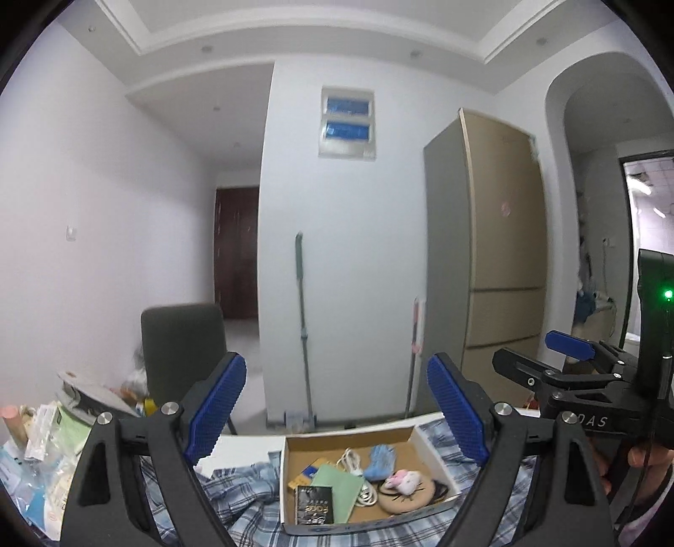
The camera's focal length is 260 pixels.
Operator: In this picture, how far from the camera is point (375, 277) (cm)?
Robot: It's 143.3 cm away.
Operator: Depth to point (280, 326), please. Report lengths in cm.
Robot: I'd say 140.0 cm.
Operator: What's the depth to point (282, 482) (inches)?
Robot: It's roughly 10.9 in from the lens.
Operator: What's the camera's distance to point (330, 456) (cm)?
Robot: That's 38.4 cm.
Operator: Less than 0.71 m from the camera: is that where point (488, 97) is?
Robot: no
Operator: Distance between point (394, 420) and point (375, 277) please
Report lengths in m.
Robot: Just about 0.979 m.
